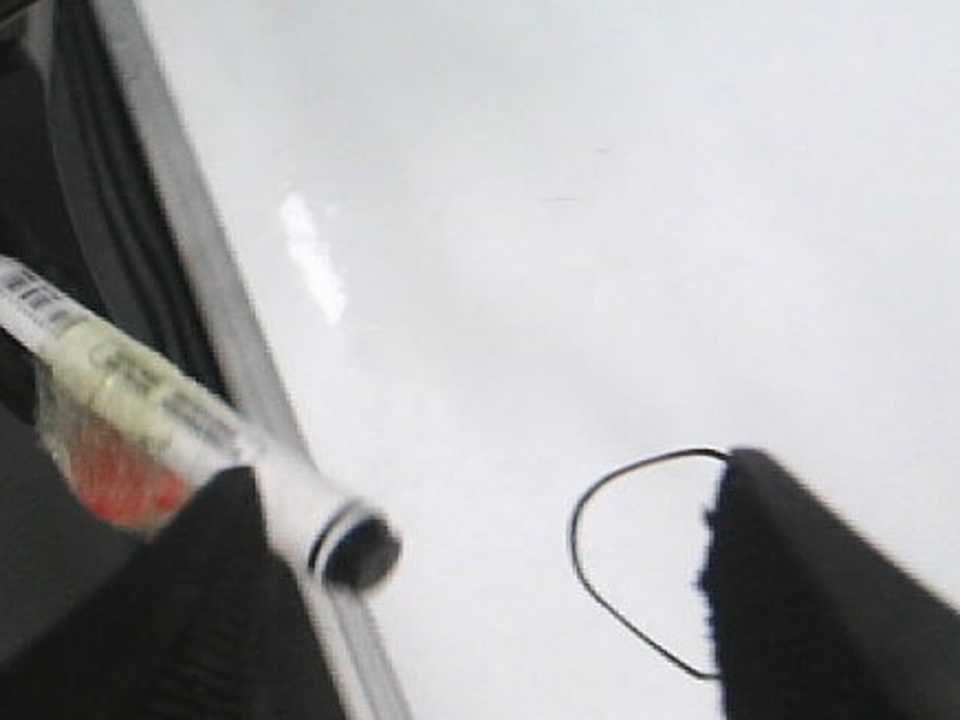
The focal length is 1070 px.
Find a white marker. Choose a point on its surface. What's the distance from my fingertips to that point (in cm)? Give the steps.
Where the fingertips would meet: pixel (503, 536), depth ≈ 11.7 cm
White marker: pixel (329, 536), depth ≈ 19.0 cm
Ahead = object depth − fingertip depth = 19.0 − 11.7 = 7.3 cm
Right of the fingertips ≈ -3.0 cm
Down from the fingertips ≈ 2.0 cm
Distance = √(ahead² + right² + down²) = √(7.3² + (-3.0)² + 2.0²) = 8.1 cm
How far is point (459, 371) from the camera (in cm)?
39.5
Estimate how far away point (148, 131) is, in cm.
46.6
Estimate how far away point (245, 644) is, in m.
0.099
